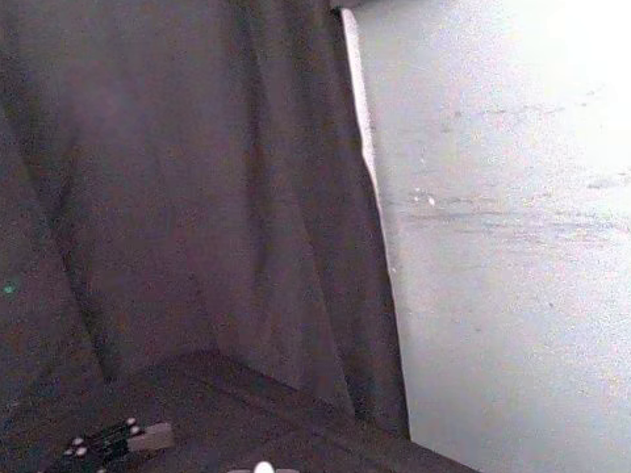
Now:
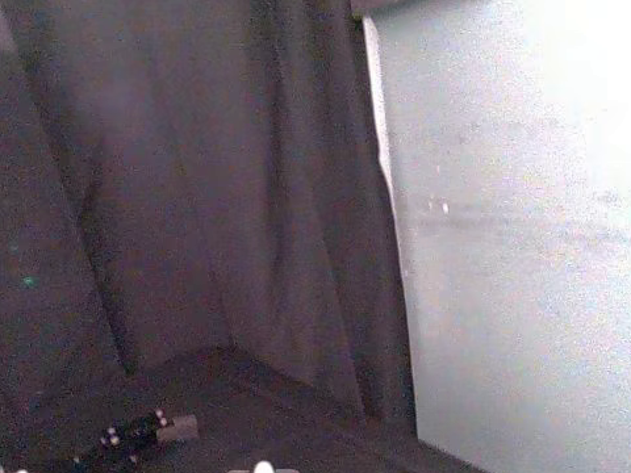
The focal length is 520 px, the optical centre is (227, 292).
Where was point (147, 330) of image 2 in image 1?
[128, 336]
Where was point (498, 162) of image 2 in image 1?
[484, 151]
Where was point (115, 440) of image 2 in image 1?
[81, 452]
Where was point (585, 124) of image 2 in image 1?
[572, 108]
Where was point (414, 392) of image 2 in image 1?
[406, 393]
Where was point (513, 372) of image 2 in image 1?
[506, 369]
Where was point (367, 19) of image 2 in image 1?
[346, 9]
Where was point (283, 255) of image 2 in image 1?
[266, 255]
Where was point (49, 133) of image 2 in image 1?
[18, 132]
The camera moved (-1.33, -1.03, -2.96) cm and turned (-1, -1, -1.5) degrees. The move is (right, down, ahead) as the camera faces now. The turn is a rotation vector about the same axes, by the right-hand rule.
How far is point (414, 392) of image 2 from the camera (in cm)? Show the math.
In image 1: (406, 393)
Lens distortion: small
With the camera's turn undone = (406, 393) rotated by (1, 1, 1.5) degrees = (413, 389)
Parallax in y = 389 - 392 = -3 px, too small to triangulate
Depth by eye ~ 94.4 cm
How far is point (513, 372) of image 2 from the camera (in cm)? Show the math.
In image 1: (506, 369)
Lens distortion: small
With the camera's turn undone = (506, 369) rotated by (1, 1, 1.5) degrees = (515, 368)
Parallax in y = 368 - 372 = -4 px, too small to triangulate
Depth by eye ~ 76.8 cm
